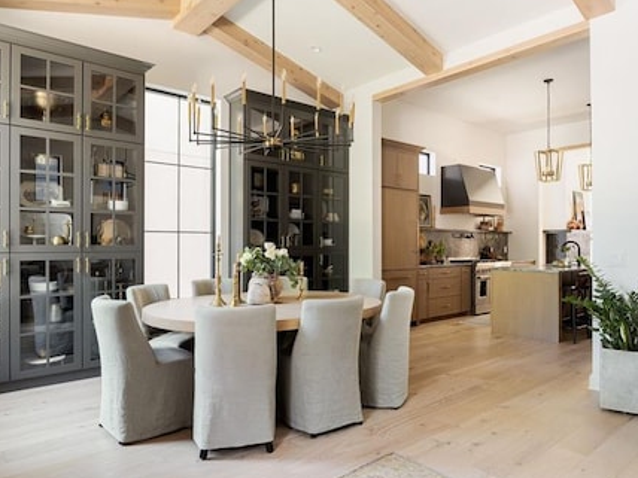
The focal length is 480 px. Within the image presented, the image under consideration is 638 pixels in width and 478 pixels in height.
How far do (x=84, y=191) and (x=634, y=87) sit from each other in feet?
14.6

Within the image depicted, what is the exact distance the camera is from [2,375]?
3729 millimetres

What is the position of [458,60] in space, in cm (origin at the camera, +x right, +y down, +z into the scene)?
(144, -184, 493)

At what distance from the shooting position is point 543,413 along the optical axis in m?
3.25

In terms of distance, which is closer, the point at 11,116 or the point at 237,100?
the point at 11,116

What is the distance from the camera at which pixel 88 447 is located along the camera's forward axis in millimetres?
2775

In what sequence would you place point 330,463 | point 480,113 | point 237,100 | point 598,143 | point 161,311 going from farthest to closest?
point 480,113 > point 237,100 > point 598,143 > point 161,311 > point 330,463

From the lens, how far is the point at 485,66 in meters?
4.74

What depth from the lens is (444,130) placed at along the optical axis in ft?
25.8

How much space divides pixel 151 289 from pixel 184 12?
2.52 meters

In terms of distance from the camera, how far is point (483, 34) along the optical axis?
4.62 m

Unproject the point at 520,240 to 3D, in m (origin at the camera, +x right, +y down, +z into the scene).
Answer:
(3.73, 0.03, 8.77)

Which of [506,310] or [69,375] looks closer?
[69,375]

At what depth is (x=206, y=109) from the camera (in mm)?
5473

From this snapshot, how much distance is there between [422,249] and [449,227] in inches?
35.5

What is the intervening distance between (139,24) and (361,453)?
420cm

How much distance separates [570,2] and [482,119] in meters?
4.19

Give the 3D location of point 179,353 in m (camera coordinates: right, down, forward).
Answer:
(-0.89, 0.73, 3.08)

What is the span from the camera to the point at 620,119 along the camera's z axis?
143 inches

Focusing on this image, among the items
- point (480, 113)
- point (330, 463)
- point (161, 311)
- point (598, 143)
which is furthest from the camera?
point (480, 113)

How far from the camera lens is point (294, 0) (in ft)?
14.7

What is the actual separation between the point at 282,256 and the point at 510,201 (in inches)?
264

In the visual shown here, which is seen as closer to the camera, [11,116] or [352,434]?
[352,434]
